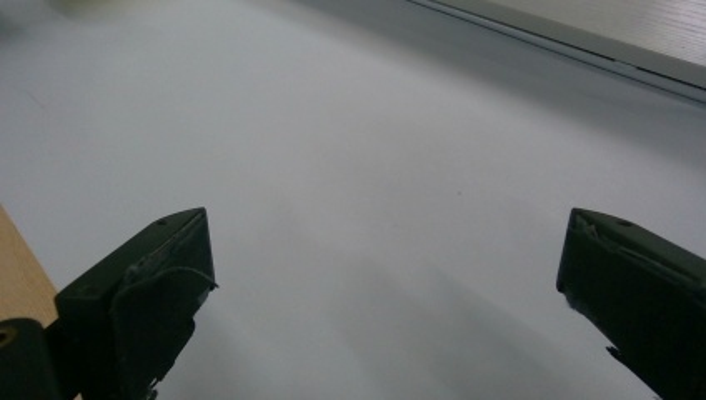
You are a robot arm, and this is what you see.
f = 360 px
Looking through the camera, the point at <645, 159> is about 0.155m away.
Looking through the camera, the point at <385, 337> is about 0.126m away.
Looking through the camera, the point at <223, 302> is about 0.139m away.
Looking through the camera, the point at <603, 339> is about 0.119m away.
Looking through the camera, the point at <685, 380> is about 0.061m away.
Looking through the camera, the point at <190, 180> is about 0.175m away.
